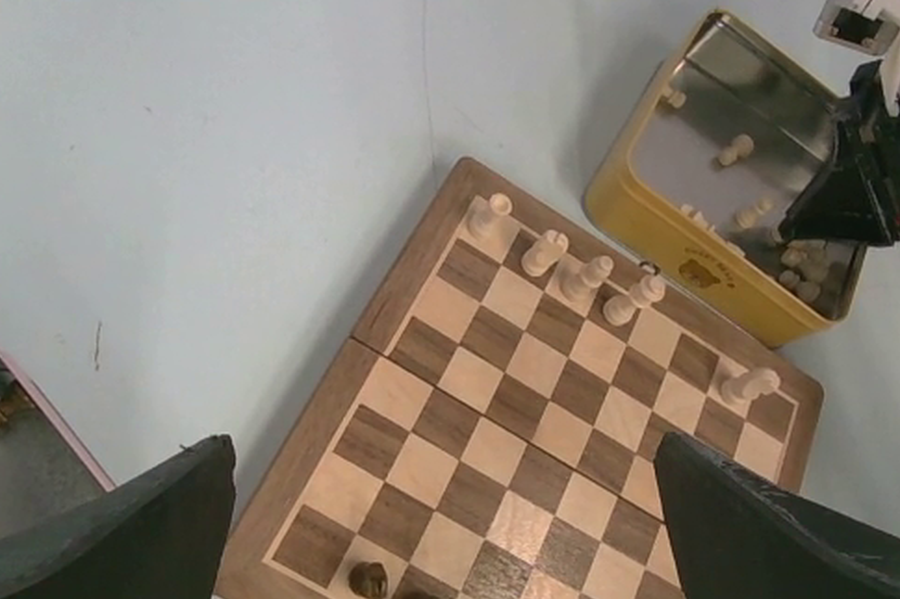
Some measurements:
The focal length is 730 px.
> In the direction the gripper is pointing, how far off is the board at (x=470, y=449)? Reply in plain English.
Around 0.125 metres forward.
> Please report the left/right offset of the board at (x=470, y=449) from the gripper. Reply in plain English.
Something like 0.011 metres right.
